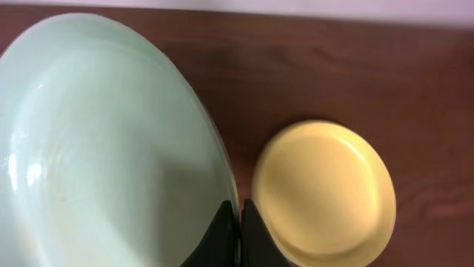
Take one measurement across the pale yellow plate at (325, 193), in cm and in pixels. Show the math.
True size: about 19.7 cm
Edges: (252, 193), (395, 193)
Size in the image = 395 - 252 = 143 px
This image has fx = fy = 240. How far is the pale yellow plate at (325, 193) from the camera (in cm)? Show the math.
Depth = focal length * true size / size in the image = 240 * 19.7 / 143 = 33.1 cm
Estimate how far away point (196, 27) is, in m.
0.384
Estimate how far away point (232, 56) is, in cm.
37.7
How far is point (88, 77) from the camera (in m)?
0.098
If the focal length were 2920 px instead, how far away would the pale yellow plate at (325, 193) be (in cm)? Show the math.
Depth = focal length * true size / size in the image = 2920 * 19.7 / 143 = 402.3 cm
